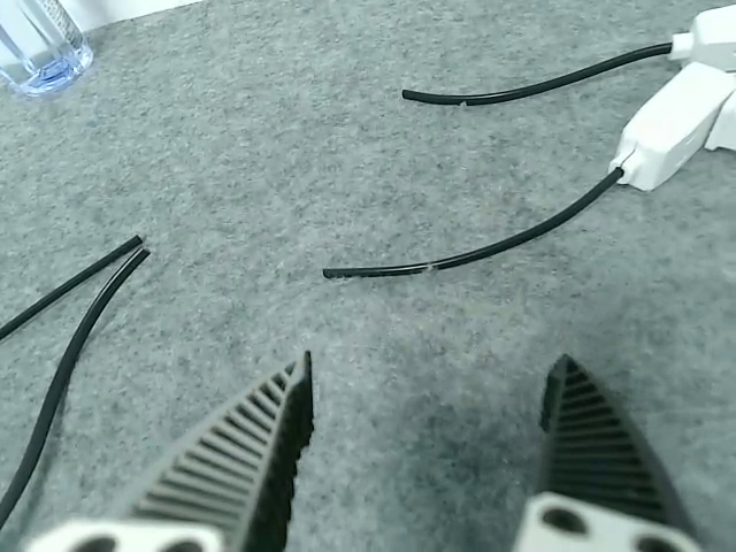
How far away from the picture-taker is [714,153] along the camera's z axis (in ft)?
0.716

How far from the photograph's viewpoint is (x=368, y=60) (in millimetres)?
309

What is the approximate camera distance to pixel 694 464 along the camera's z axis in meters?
0.158

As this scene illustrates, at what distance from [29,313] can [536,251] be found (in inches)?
9.13

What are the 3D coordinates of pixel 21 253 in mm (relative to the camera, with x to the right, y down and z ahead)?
(-182, -12, 274)

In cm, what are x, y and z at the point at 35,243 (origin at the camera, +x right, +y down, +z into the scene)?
(-17.6, -1.8, 27.6)

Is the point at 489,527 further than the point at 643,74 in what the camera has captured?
No

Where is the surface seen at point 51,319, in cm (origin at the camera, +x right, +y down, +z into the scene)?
(-14.7, 2.0, 24.4)

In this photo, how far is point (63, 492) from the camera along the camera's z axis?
19.5cm

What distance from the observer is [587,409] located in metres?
0.101

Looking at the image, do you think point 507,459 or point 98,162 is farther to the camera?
point 98,162

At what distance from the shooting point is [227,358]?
212 mm

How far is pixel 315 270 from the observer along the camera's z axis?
228 mm

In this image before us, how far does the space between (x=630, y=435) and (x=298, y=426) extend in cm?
6.3

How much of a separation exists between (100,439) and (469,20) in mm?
294

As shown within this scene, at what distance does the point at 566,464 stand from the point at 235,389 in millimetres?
144

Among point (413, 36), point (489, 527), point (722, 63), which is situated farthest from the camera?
point (413, 36)

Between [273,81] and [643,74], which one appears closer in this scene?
[643,74]

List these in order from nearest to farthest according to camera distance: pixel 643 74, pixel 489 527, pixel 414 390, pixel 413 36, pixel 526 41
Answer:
pixel 489 527, pixel 414 390, pixel 643 74, pixel 526 41, pixel 413 36

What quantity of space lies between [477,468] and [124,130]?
281mm

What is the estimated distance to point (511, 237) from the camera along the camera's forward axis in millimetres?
212

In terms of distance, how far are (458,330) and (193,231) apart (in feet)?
0.462

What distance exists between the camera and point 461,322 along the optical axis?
199 millimetres
